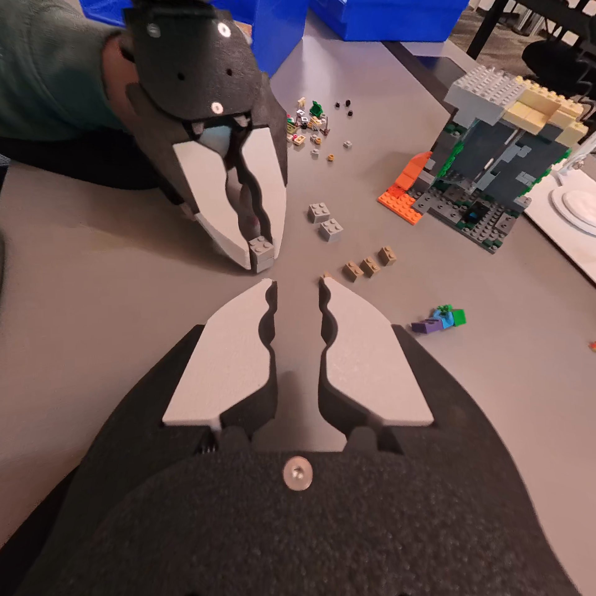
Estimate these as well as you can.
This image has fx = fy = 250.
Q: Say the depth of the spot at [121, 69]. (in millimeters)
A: 164 mm.
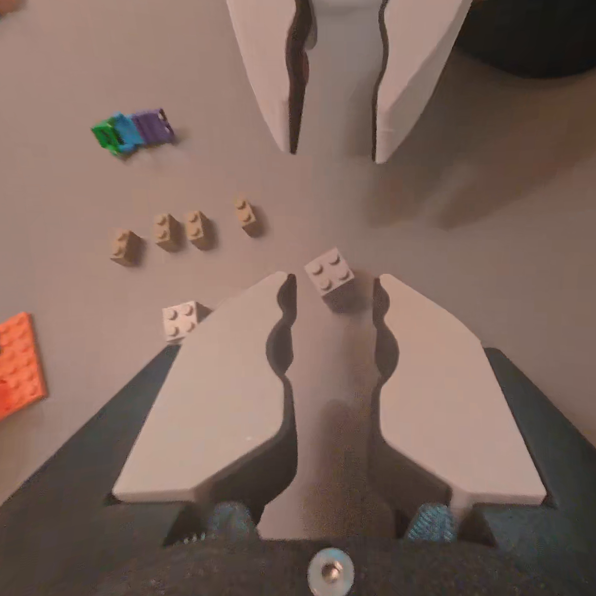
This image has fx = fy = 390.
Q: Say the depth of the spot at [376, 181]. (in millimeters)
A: 190 mm.
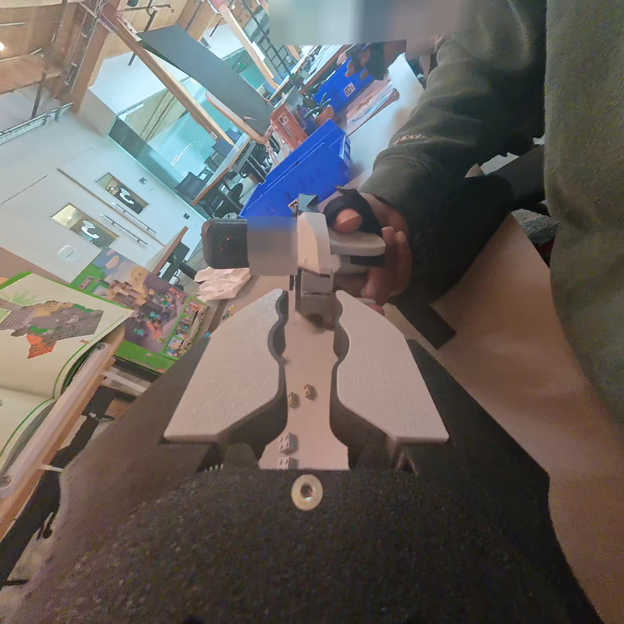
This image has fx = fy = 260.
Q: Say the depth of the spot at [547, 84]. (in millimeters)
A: 143 mm.
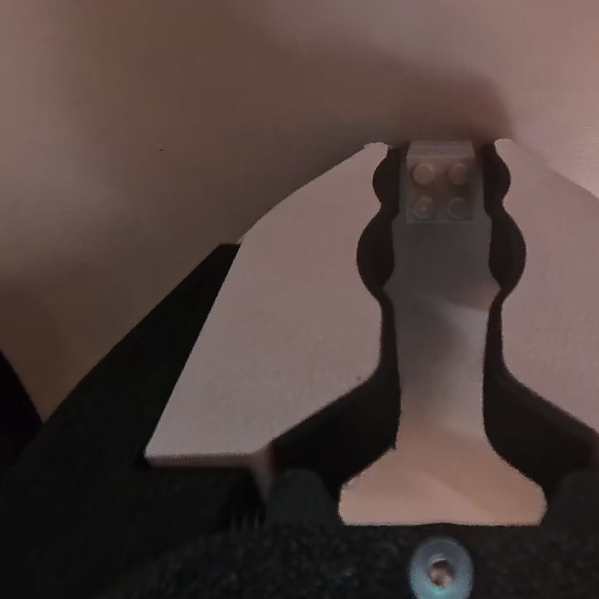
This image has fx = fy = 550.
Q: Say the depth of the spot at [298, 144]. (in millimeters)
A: 146 mm.
